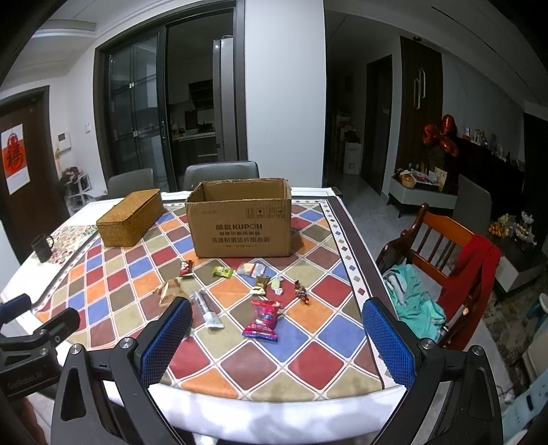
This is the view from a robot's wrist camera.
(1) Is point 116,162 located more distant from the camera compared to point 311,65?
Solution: Yes
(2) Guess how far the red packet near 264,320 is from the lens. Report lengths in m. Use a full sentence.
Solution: The scene depth at the red packet near 264,320 is 0.33 m.
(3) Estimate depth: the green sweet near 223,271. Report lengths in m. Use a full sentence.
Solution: The camera sees the green sweet near 223,271 at a depth of 0.45 m.
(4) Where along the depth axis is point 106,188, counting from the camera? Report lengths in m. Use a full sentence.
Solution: From the lens, point 106,188 is about 1.65 m away.
